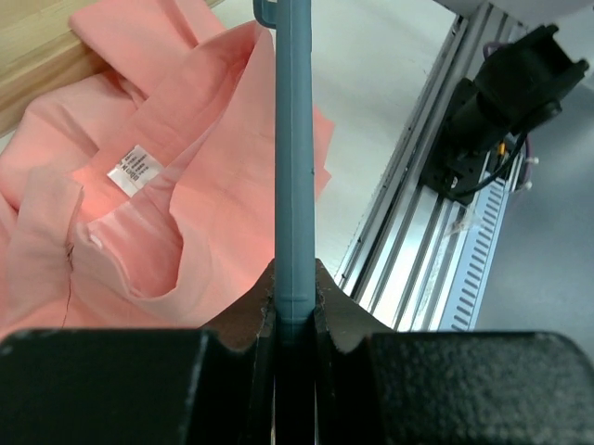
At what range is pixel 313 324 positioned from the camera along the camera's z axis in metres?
0.091

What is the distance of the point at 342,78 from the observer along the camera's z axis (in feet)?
1.566

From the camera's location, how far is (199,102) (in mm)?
326

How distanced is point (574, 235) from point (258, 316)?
53.9cm

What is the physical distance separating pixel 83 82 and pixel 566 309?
1.937 feet

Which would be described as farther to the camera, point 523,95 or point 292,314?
point 523,95

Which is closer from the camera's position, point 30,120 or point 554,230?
point 30,120

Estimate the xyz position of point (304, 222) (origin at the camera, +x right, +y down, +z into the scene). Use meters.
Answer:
(0.002, 0.000, 0.096)

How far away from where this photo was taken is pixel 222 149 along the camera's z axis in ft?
1.044

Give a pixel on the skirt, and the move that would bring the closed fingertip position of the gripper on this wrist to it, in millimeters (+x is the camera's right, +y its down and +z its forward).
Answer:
[185,184], offset (-93, -49, 160)

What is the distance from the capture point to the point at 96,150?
0.320 meters

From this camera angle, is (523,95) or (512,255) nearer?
(523,95)

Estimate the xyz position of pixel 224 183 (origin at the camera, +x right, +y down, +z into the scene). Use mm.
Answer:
(-64, -35, 322)

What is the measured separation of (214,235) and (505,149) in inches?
16.81

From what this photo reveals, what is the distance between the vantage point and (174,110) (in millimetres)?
322

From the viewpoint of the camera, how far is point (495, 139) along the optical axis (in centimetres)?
43.4

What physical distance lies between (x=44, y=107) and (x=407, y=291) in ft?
1.281

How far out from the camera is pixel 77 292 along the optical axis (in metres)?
0.253
